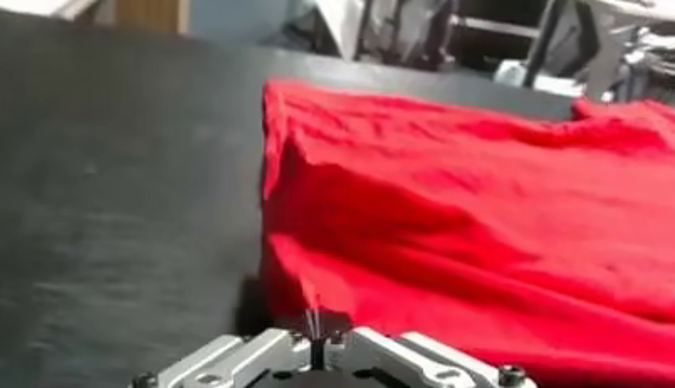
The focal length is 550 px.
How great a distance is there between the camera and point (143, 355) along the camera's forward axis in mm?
205

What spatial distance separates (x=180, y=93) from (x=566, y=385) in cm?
33.4

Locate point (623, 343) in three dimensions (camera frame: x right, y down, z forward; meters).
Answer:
(0.127, 0.066, 0.256)

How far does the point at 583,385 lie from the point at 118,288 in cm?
20.3

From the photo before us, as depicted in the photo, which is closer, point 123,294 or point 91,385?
point 91,385

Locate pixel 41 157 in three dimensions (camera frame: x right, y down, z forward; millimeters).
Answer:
(-175, -22, 310)

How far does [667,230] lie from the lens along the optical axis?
384 millimetres

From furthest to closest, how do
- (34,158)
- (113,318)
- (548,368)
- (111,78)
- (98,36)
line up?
1. (98,36)
2. (111,78)
3. (34,158)
4. (548,368)
5. (113,318)

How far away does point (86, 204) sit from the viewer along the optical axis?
279 millimetres

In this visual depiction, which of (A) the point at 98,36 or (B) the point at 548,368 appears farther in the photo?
(A) the point at 98,36

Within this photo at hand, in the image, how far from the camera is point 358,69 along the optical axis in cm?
57.6

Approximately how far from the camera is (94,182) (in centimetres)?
30.0

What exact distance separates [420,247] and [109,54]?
0.349 metres

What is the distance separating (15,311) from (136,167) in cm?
13.0

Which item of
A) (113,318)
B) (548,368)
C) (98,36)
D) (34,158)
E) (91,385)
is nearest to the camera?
(91,385)

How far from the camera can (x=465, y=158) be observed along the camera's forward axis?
41.6 centimetres

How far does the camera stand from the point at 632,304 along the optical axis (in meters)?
0.288

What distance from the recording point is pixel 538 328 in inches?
10.06

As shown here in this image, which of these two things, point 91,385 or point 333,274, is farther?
point 333,274

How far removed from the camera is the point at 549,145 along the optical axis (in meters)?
0.486

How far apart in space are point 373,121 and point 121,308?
27.1cm

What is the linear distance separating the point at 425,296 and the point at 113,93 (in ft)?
0.928

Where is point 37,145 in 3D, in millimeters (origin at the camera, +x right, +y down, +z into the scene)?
(-183, -30, 320)
